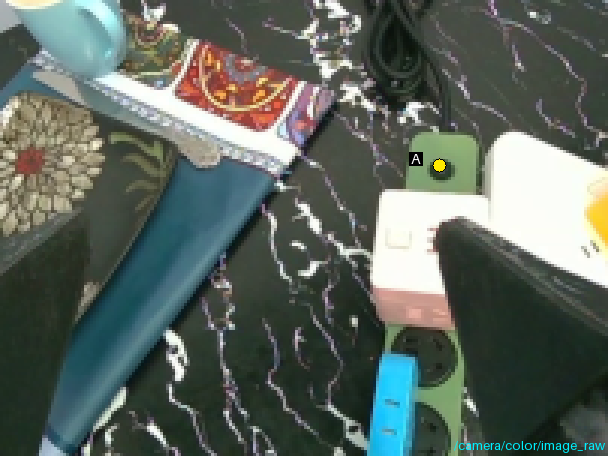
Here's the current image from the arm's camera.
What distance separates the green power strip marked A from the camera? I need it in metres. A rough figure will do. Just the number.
0.42
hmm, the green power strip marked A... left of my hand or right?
right
